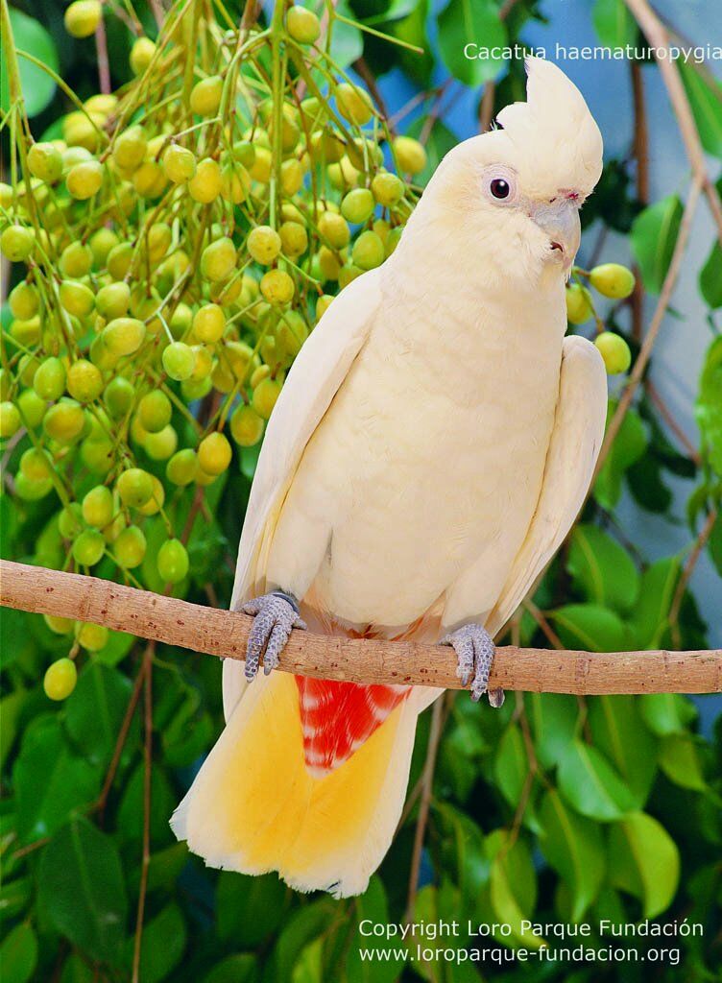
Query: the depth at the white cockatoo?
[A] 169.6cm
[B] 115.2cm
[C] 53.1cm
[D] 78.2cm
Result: C
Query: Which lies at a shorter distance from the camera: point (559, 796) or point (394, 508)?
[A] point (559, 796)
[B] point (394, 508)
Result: B
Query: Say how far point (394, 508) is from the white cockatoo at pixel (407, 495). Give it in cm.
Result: 0.7cm
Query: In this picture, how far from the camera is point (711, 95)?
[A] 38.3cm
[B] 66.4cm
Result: B
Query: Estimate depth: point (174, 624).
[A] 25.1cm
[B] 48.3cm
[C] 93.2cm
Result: B
